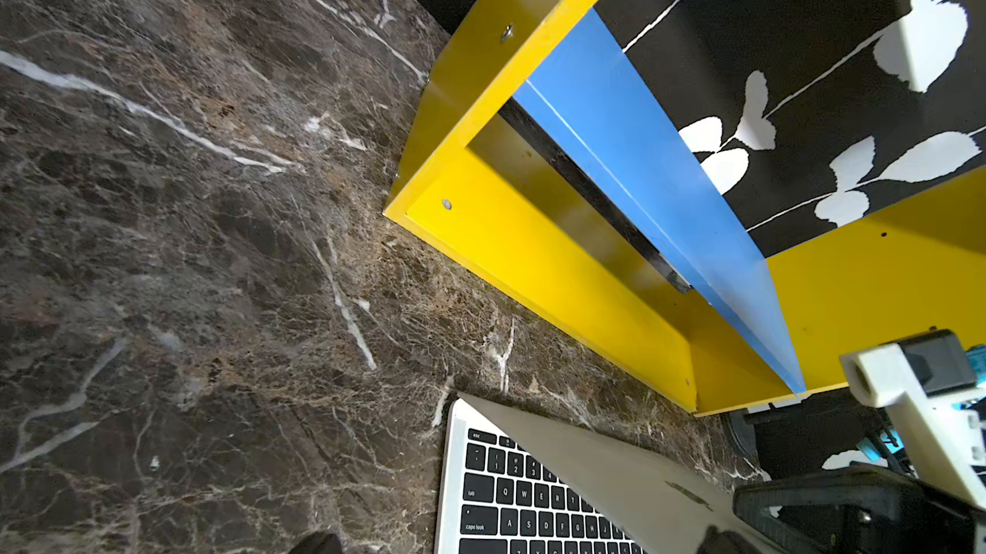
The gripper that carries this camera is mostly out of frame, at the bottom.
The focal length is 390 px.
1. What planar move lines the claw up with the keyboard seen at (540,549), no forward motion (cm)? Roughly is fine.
right 1cm; down 18cm
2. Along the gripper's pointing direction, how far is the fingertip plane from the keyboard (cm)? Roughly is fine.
12cm
